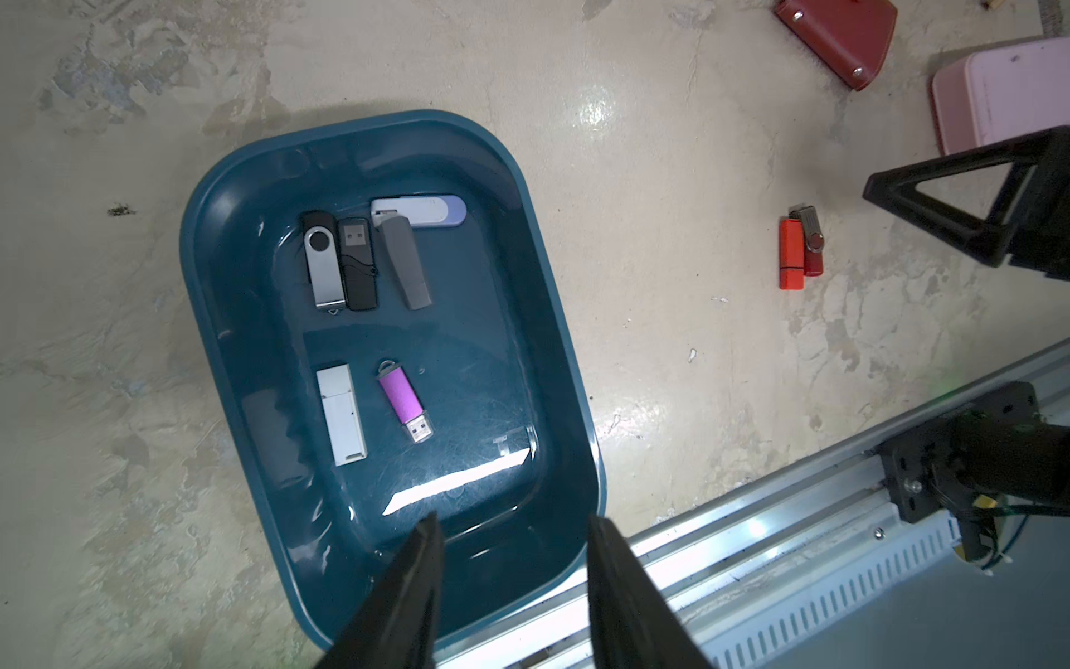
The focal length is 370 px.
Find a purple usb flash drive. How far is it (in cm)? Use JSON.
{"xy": [395, 384], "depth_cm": 23.5}
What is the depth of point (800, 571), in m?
0.313
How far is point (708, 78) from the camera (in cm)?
30.3
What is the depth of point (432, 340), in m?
0.248
